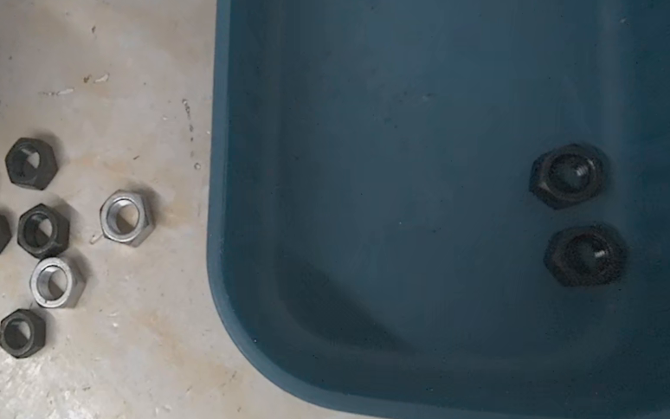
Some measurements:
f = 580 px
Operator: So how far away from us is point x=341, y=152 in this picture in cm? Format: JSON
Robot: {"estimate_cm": 27.7}
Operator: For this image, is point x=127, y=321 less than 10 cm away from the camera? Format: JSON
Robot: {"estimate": false}
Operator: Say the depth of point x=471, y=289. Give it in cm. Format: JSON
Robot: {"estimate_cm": 26.7}
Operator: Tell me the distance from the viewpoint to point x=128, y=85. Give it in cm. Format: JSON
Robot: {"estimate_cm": 28.5}
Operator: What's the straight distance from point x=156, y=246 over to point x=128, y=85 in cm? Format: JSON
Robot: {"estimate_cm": 8.0}
